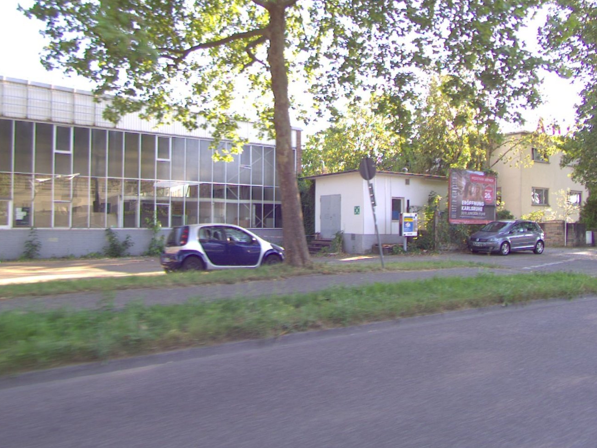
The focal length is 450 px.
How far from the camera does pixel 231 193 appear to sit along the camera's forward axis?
28.5 m

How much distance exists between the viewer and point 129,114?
912 inches

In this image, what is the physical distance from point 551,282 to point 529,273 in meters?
0.46

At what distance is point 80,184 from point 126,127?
48.5 meters

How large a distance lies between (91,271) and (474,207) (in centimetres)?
2015

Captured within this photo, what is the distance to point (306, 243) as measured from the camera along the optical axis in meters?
11.5

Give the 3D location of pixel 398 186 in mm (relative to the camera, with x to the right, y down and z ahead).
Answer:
(5022, -1824, 23116)

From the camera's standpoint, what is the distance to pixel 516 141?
34.3 metres

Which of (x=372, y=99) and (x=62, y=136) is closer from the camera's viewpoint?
(x=372, y=99)

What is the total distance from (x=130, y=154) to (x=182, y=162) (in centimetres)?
287

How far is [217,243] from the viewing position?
12317 mm

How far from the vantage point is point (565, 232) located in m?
28.5

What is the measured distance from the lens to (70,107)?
70.5 feet

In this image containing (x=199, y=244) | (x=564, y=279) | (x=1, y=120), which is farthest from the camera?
(x=1, y=120)

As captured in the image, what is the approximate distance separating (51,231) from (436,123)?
28562 millimetres

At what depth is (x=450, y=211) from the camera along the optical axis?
73.8ft

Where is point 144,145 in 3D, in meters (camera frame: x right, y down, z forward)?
(-8.31, -4.03, 23.70)

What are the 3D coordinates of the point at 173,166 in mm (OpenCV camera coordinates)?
(-6913, -3060, 24492)

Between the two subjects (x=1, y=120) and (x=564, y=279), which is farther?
(x=1, y=120)

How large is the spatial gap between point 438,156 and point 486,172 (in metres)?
13.9

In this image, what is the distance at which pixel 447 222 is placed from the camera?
22481 millimetres

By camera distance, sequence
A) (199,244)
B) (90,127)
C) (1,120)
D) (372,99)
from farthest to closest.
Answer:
1. (90,127)
2. (1,120)
3. (372,99)
4. (199,244)

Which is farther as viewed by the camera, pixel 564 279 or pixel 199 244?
pixel 199 244
